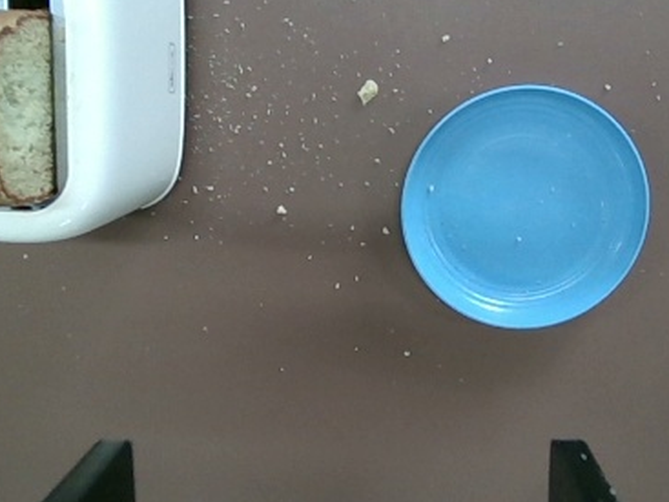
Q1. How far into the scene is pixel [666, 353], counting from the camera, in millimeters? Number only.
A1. 596

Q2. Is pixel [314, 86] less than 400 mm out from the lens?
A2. No

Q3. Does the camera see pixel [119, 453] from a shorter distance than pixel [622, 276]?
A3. Yes

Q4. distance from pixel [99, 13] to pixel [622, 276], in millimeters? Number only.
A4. 429

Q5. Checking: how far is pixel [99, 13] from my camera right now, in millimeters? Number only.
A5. 420

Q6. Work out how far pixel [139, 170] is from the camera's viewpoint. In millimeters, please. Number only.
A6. 497

